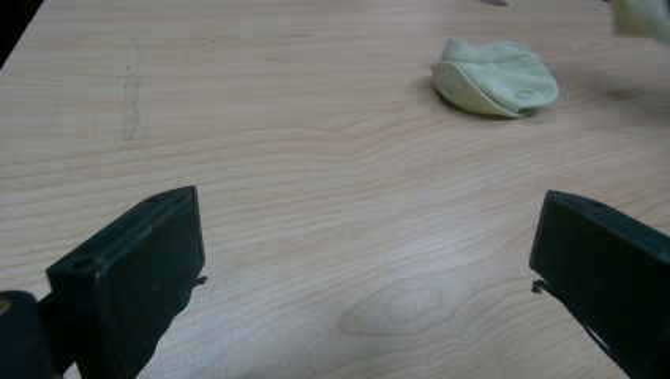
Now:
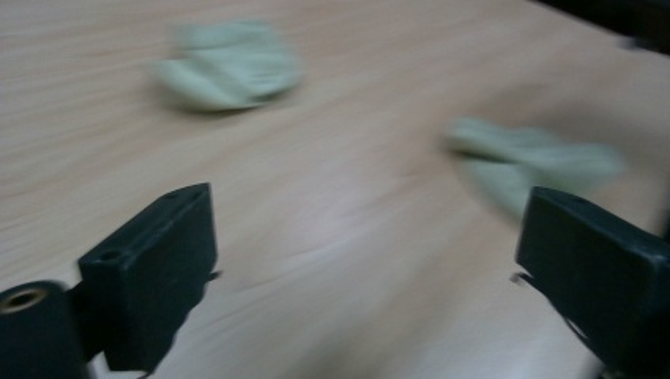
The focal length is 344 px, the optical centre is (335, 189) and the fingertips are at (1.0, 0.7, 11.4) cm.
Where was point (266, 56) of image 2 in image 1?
[529, 76]
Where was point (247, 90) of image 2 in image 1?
[511, 102]
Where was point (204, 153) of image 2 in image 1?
[476, 144]
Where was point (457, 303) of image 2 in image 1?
out of view
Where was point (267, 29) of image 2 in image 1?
[534, 54]
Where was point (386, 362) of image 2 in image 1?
out of view
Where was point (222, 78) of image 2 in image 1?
[487, 87]
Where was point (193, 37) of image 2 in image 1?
[458, 52]
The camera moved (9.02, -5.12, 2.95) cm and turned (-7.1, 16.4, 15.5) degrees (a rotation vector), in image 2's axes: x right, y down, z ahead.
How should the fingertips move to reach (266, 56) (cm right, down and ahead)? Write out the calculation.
Same point in image 1: (529, 76)
Lens distortion: small
Without the rotation = (529, 76) rotated by (7.1, -16.4, -15.5) degrees = (383, 7)
Disparity in x = 383 - 266 = 117 px
Pixels from centre = 383 - 335 = 48 px
Depth = (focal length × move right - pixels from centre × move ahead) / disparity = (344 × 9.02 - 48 × 2.95) / 117 = (3102.88 - 141.6) / 117 = 2961.28 / 117 = 25.3 cm
Right of the camera = (x - centre x) × depth / focal length = (266 - 335) × 25.3 / 344 = -5.1 cm
Down from the camera = (y - centre y) × depth / focal length = (56 - 189) × 25.3 / 344 = -9.8 cm
Offset = (right, down, depth) - fingertips = (-5.1, -9.8, 25.3) - (1.0, 0.7, 11.4) = (-6.1, -10.5, 13.9) cm
Between the fingers? no
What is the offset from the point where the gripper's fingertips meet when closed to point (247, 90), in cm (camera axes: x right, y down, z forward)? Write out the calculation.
Same point in image 1: (511, 102)
Lens distortion: small
Without the rotation = (511, 102) rotated by (7.1, -16.4, -15.5) degrees = (373, 35)
Disparity in x = 373 - 247 = 126 px
Pixels from centre = 373 - 335 = 38 px
Depth = (focal length × move right - pixels from centre × move ahead) / disparity = (344 × 9.02 - 38 × 2.95) / 126 = (3102.88 - 112.1) / 126 = 2990.78 / 126 = 23.7 cm
Right of the camera = (x - centre x) × depth / focal length = (247 - 335) × 23.7 / 344 = -6.1 cm
Down from the camera = (y - centre y) × depth / focal length = (90 - 189) × 23.7 / 344 = -6.8 cm
Offset = (right, down, depth) - fingertips = (-6.1, -6.8, 23.7) - (1.0, 0.7, 11.4) = (-7.1, -7.5, 12.3) cm
Between the fingers? no
